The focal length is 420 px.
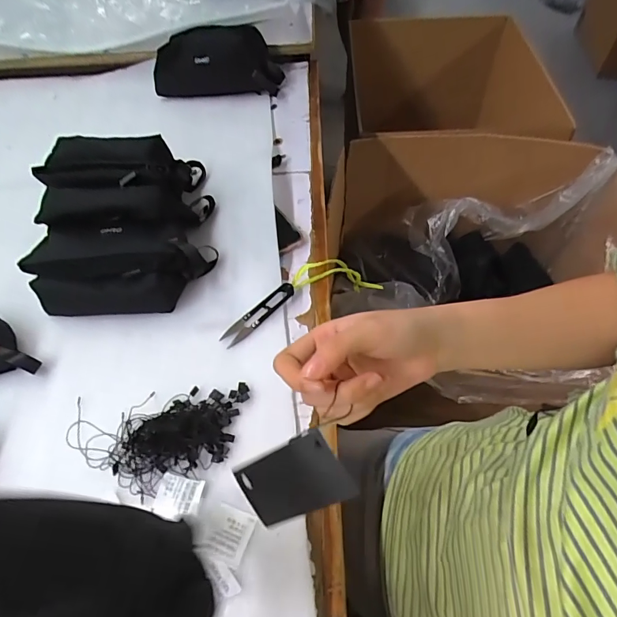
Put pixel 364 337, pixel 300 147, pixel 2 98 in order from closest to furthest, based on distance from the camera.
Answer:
pixel 364 337, pixel 300 147, pixel 2 98

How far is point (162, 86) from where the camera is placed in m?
0.731

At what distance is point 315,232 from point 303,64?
42.5cm

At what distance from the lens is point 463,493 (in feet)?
1.167

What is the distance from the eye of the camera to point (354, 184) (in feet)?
3.308

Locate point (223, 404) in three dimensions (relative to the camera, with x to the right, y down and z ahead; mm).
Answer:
(-86, 97, 421)

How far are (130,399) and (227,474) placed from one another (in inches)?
5.28

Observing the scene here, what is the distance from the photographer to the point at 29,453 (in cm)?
41.1

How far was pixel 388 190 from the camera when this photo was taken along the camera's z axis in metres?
1.034

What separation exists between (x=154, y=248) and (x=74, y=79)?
0.547m

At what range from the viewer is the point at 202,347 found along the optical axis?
46.2cm

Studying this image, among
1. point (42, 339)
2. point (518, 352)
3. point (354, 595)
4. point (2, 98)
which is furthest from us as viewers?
point (2, 98)

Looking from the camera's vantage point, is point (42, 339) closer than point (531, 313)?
No

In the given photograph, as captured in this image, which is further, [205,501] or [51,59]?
[51,59]

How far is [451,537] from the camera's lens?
33.7 cm

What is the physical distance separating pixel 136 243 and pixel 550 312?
1.400 ft

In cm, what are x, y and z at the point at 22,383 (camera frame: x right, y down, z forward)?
(-30.7, 8.1, 44.7)

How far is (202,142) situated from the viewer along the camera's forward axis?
30.28 inches

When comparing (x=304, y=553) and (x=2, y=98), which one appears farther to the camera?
(x=2, y=98)

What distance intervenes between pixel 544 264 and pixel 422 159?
48.3 cm

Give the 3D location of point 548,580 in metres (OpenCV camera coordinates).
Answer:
(0.146, 0.166, 0.254)

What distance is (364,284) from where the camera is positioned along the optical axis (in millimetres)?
588

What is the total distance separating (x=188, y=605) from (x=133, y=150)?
0.485m
